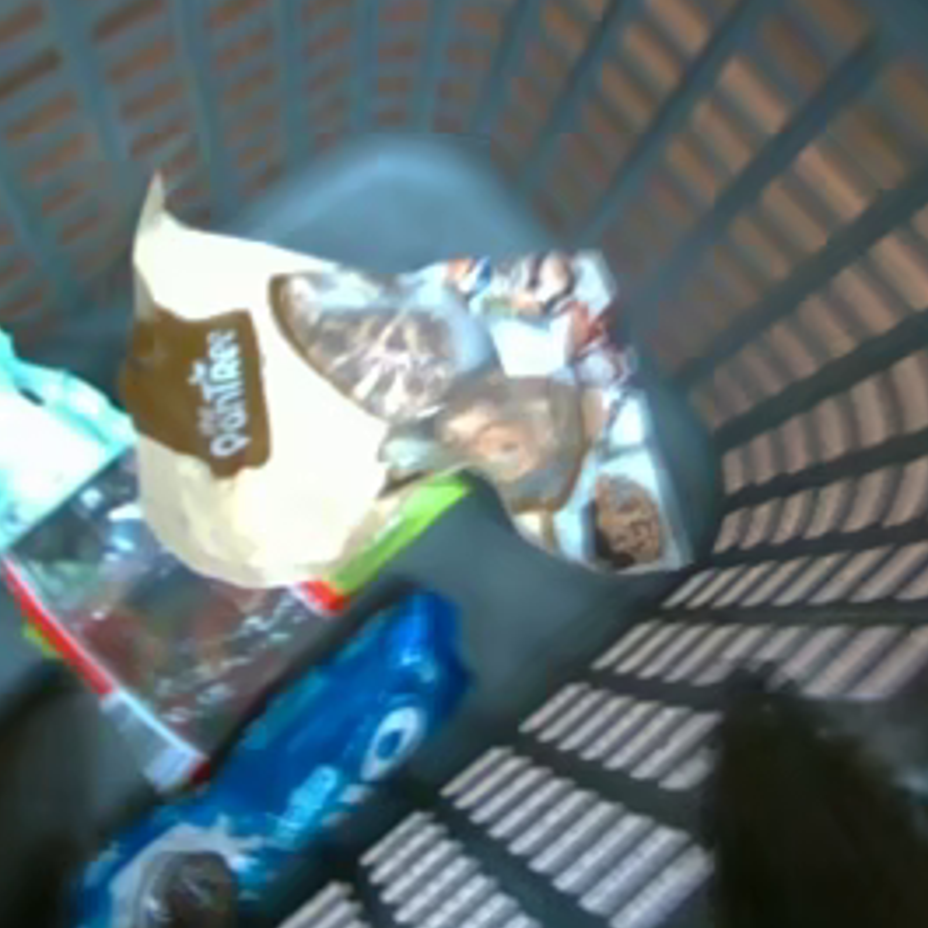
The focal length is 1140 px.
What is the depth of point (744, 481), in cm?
43.5
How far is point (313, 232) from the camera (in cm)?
50.3
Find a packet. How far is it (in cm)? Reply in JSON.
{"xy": [1, 435], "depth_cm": 41.1}
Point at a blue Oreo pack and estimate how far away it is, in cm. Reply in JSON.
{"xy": [358, 712], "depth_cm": 39.9}
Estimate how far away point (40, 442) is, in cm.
41.3
